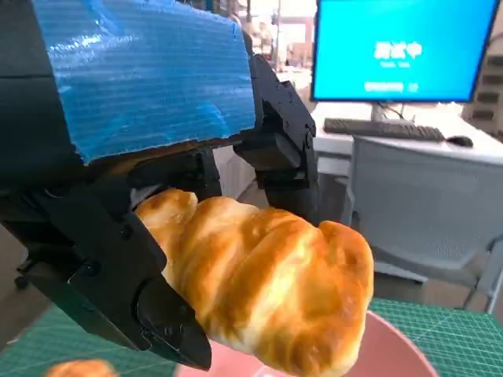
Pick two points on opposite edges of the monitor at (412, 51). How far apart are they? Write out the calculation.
Actual span: about 54.2 cm
Opposite edges: (314, 51), (484, 51)
Apparent span = 484 - 314 = 170 px
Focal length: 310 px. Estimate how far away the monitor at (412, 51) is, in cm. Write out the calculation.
Distance = focal length * actual span / apparent span = 310 * 54.2 / 170 = 98.8 cm
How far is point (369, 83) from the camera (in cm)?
105.7
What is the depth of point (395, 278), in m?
1.538
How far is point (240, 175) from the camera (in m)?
2.194
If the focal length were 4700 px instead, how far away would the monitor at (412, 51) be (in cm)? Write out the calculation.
Distance = focal length * actual span / apparent span = 4700 * 54.2 / 170 = 1498.5 cm
